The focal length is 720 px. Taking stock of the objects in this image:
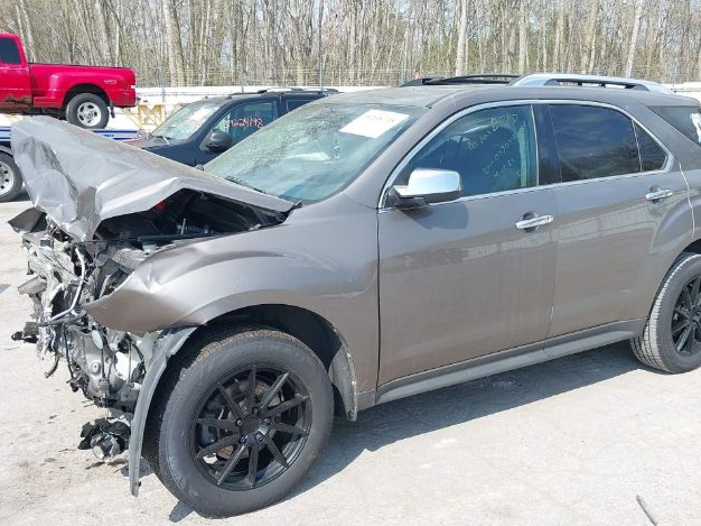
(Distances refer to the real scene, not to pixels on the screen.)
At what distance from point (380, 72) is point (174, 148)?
19026 mm

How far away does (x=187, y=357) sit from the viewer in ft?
10.6

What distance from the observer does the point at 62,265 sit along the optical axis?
3785 millimetres

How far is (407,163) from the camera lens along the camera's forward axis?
373cm

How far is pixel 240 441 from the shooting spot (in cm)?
332

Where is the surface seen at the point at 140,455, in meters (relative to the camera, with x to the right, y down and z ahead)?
(-0.90, 0.83, 3.13)

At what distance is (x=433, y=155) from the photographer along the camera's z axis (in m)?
3.82

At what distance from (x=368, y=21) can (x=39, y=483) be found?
31.1 metres

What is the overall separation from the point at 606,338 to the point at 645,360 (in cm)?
63

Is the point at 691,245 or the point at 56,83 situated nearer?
the point at 691,245

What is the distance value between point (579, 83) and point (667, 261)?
139 centimetres

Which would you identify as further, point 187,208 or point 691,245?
point 691,245

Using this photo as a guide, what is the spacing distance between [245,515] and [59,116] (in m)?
14.5

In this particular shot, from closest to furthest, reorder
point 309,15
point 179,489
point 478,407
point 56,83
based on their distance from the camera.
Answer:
1. point 179,489
2. point 478,407
3. point 56,83
4. point 309,15

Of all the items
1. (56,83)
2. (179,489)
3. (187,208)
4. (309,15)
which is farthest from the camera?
(309,15)

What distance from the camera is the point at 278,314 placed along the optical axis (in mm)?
3488

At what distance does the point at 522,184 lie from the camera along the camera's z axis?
160 inches

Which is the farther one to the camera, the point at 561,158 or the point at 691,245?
the point at 691,245

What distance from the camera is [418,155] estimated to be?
3766 mm

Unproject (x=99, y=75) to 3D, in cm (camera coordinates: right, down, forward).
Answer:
(-528, -393, 1559)

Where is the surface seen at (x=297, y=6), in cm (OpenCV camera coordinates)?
(-225, -1093, 3129)

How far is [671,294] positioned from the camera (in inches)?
188

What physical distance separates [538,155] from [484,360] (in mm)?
1225
